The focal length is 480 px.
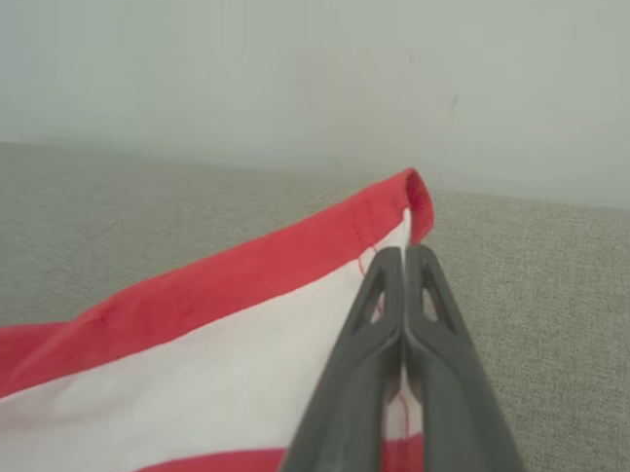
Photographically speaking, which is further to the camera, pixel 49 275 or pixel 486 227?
pixel 49 275

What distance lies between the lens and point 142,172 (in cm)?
38.6

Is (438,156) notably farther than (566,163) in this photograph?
Yes

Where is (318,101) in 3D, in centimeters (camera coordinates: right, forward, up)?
(0.5, 42.5, 11.7)

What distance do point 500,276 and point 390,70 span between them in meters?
0.231

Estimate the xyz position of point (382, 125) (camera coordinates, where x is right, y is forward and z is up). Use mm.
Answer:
(58, 407, 96)

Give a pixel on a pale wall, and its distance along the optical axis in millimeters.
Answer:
[421,7], 337 millimeters

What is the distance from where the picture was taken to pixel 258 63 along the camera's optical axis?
43.3 cm

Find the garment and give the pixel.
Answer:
[89,405]

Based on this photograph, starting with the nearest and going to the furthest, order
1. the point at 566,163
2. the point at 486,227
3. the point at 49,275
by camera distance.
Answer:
the point at 486,227, the point at 49,275, the point at 566,163

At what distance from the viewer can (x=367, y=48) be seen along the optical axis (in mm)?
375

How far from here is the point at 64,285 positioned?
0.272 m

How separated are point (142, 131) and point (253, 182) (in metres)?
0.260

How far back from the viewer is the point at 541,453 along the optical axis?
0.435 ft

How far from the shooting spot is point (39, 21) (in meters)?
0.529

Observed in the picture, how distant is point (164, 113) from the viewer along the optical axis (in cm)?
52.1

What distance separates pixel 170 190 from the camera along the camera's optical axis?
0.350 metres

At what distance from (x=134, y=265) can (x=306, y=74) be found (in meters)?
0.225

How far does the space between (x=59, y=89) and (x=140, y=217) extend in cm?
33.1
